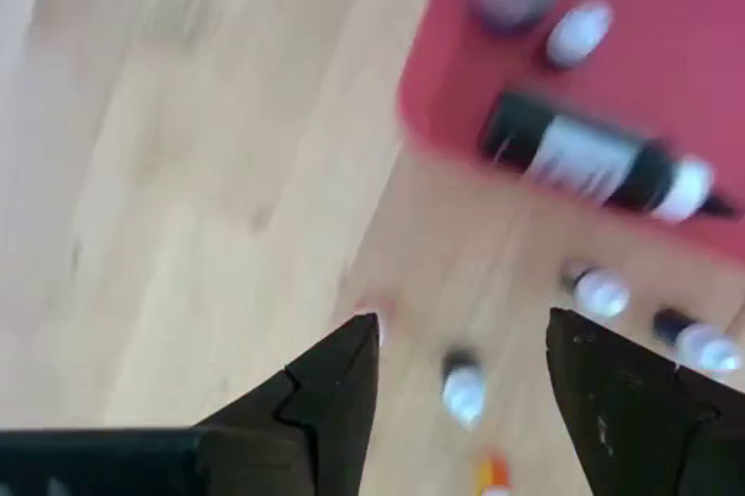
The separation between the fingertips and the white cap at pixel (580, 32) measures one hundred fifty millimetres.
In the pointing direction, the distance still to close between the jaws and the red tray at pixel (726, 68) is one hundred thirty-five millimetres.
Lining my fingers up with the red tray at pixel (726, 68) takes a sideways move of one hundred thirty-five millimetres right.
